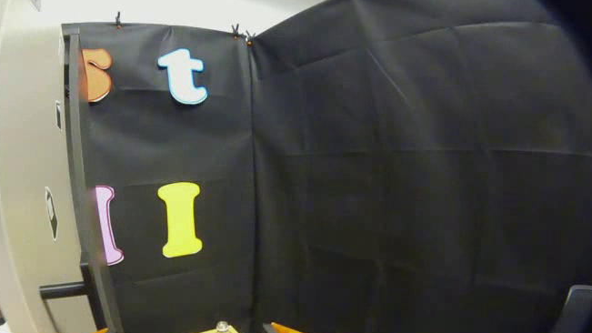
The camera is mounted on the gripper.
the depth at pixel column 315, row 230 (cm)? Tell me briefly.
98.6 cm or so.
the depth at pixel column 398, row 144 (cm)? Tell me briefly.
77.4 cm or so.
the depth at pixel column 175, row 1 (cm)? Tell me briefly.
99.9 cm or so.
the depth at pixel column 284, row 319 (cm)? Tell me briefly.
105.6 cm or so.
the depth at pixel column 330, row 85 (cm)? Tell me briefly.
91.8 cm or so.
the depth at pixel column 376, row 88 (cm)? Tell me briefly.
80.7 cm or so.
